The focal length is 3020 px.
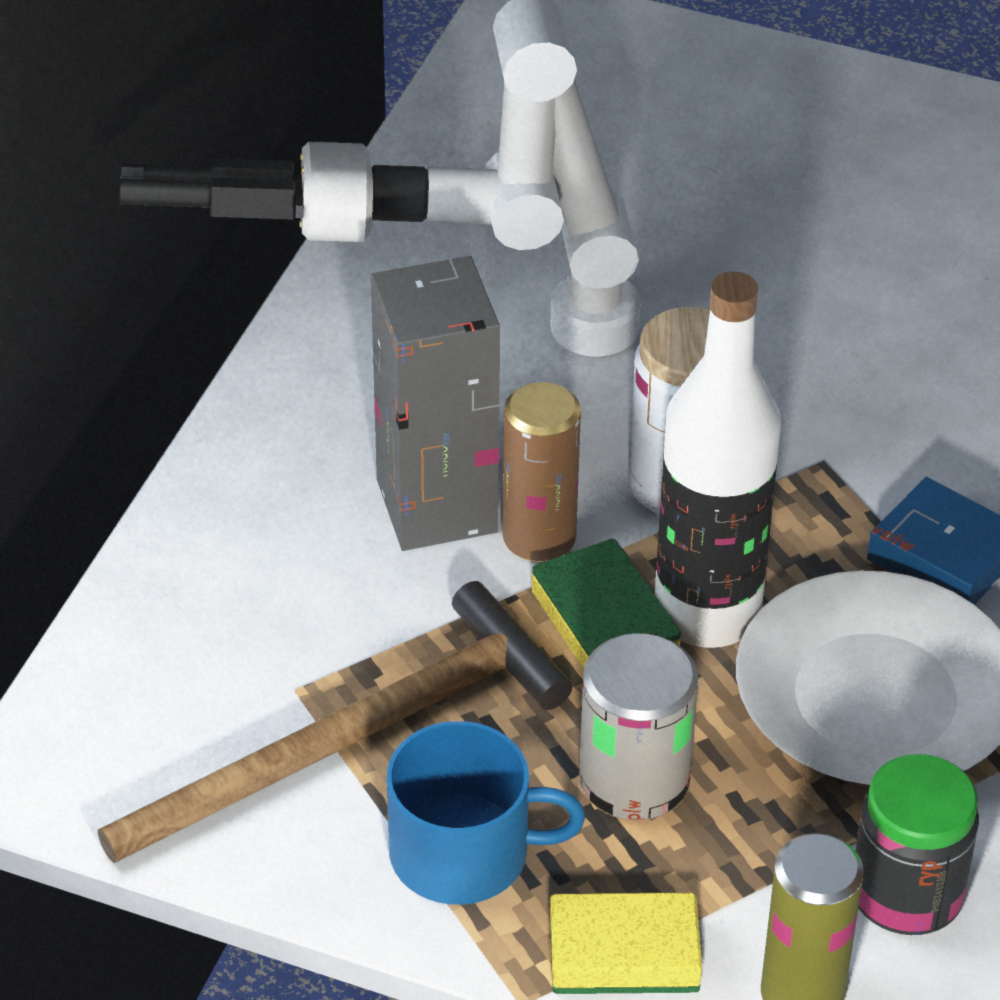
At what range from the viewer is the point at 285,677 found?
6.845 feet

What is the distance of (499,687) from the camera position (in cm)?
207.9

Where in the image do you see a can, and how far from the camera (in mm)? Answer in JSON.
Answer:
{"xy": [811, 919], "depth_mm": 1804}

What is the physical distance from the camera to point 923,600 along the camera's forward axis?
2.115 metres

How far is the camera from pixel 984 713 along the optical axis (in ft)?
6.724

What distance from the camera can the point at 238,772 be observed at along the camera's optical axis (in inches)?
78.43

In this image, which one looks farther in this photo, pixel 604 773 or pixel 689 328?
pixel 689 328

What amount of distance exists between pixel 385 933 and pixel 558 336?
56.8 cm

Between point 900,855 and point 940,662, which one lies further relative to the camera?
point 940,662

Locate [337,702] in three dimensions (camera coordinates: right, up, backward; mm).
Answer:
(-111, -139, -2069)

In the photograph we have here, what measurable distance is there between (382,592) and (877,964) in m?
0.454

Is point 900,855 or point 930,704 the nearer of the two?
point 900,855

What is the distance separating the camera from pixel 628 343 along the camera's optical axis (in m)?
2.317

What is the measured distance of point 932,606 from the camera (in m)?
2.112

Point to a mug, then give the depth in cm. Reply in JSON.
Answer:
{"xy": [465, 812], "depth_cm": 199.7}

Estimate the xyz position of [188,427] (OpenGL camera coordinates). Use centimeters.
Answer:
(-23.3, 5.4, -225.9)

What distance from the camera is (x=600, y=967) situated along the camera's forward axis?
1884 millimetres

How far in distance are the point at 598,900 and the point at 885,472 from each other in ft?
1.545

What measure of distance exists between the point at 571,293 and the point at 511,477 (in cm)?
24.3
